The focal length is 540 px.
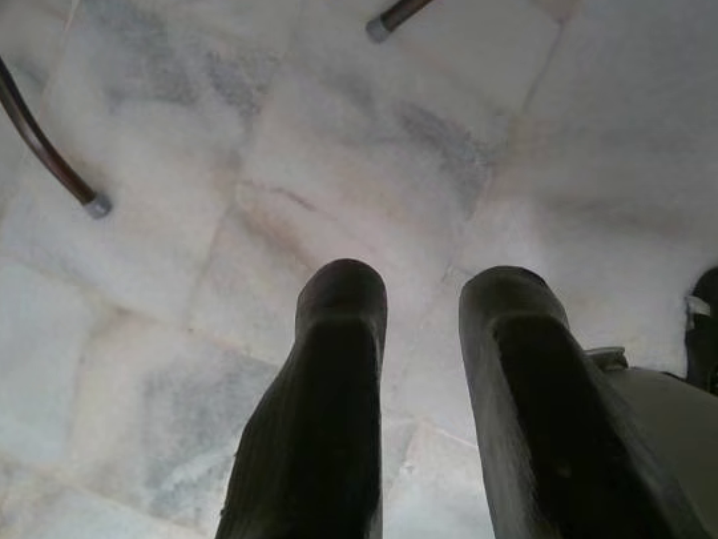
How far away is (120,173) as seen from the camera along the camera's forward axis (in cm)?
63.9

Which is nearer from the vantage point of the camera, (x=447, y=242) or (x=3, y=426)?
(x=447, y=242)

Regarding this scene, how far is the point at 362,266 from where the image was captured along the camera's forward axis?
9.8cm

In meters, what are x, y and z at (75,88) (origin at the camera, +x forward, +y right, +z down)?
(0.638, -0.328, -0.210)

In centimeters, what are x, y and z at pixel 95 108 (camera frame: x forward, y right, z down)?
(63.7, -30.5, -18.7)

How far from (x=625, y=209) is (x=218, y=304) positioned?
46.5 cm

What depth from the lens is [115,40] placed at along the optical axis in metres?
0.627

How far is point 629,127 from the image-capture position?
0.555 metres

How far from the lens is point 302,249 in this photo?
24.30 inches

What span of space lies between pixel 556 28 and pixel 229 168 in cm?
38.7

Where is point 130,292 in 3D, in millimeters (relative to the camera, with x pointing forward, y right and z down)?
(650, -268, 26)

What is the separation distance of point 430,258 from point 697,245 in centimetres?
28.3

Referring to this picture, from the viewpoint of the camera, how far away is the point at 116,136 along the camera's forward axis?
0.636 m

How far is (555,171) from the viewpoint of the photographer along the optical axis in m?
0.570

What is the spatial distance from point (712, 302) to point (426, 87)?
381 millimetres

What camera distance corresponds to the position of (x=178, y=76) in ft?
2.033

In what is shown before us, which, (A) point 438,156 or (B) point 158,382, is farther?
(B) point 158,382

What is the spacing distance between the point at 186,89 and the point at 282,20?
0.438ft

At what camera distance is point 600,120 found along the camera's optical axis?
55.9 cm

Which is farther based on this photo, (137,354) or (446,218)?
(137,354)

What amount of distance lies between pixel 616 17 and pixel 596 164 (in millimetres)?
153
